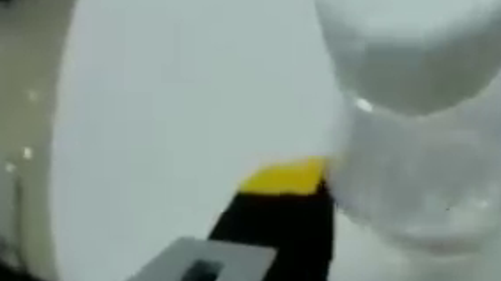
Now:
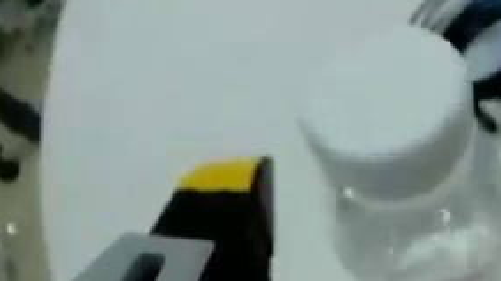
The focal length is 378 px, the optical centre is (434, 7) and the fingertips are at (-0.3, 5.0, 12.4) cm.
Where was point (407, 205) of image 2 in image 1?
[417, 122]
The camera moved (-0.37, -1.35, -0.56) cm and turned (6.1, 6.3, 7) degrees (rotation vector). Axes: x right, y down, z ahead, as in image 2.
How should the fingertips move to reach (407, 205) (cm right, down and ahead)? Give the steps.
Same point in image 1: (417, 122)
Lens distortion: too large to triangulate
Depth ~ 9.3 cm
Right of the camera ~ -0.7 cm
Down from the camera ~ 5.4 cm
Offset = (right, down, depth) - fingertips = (-0.7, 5.4, 9.3) - (-0.3, 5.0, 12.4) = (-0.4, 0.4, -3.1) cm
If I closed now, would that point be between the fingertips? maybe
